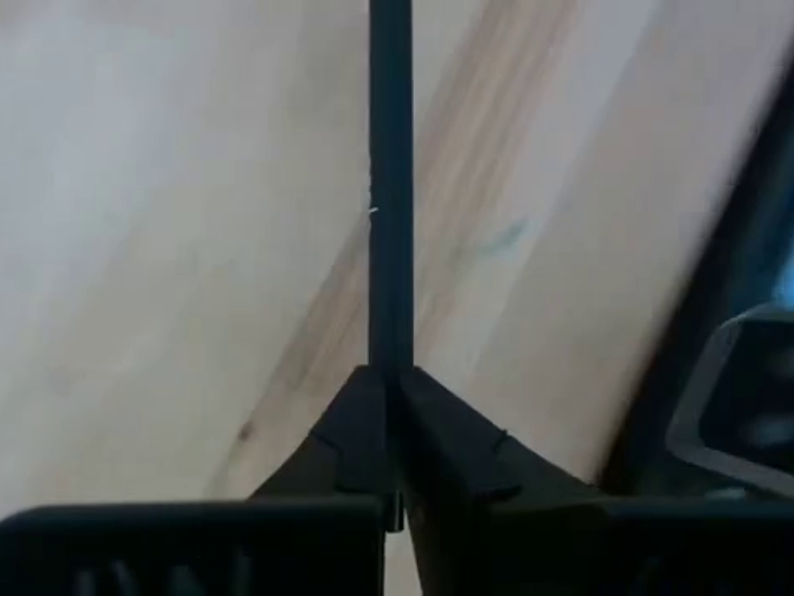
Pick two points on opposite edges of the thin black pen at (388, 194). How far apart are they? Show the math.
Actual size ≈ 1.0 cm
Opposite edges: (371, 194), (412, 194)
Apparent size = 412 - 371 = 41 px
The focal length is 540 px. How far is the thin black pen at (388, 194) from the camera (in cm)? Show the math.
Depth = focal length · actual size / apparent size = 540 · 1.0 / 41 = 13.2 cm
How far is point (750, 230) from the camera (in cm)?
16.1
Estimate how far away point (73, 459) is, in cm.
12.5
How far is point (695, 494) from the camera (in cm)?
13.5
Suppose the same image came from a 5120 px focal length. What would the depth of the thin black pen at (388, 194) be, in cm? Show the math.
Depth = focal length · actual size / apparent size = 5120 · 1.0 / 41 = 124.9 cm
